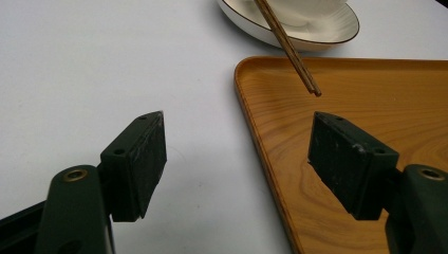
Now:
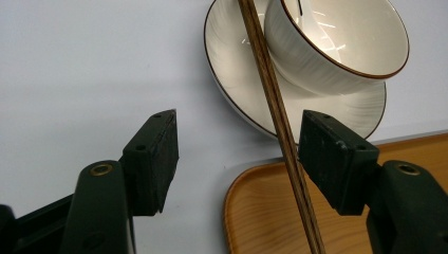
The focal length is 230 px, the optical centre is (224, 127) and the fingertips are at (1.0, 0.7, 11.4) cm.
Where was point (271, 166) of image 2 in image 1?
[271, 58]
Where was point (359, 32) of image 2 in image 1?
out of view
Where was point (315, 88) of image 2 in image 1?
[304, 12]
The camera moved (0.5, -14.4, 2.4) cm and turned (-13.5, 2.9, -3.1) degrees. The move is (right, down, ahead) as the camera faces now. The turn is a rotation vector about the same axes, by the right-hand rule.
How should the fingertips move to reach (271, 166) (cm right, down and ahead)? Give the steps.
Same point in image 1: (271, 58)
Lens distortion: small
Without the rotation = (271, 58) rotated by (13.5, -2.9, 3.1) degrees = (269, -3)
Shift in y = -3 - 166 = -169 px
Pixels from centre = -3 - 127 = -130 px
Depth = (focal length × move down - pixels from centre × move ahead) / shift = (230 × (-14.4) - (-130) × 2.4) / (-169) = (-3312 - (-312)) / (-169) = -3000 / (-169) = 17.8 cm
Right of the camera = (x - centre x) × depth / focal length = (271 - 224) × 17.8 / 230 = 3.6 cm
Down from the camera = (y - centre y) × depth / focal length = (166 - 127) × 17.8 / 230 = 3.0 cm
Offset = (right, down, depth) - fingertips = (3.6, 3.0, 17.8) - (1.0, 0.7, 11.4) = (2.6, 2.3, 6.4) cm
Between the fingers? no
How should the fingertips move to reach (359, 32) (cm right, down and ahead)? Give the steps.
Same point in image 1: out of view, so can't triangulate
Depth ≈ 20.2 cm
Right of the camera ≈ 12.0 cm
Down from the camera ≈ -8.4 cm
Offset = (right, down, depth) - fingertips = (12.0, -8.4, 20.2) - (1.0, 0.7, 11.4) = (11.0, -9.1, 8.8) cm
Between the fingers? no
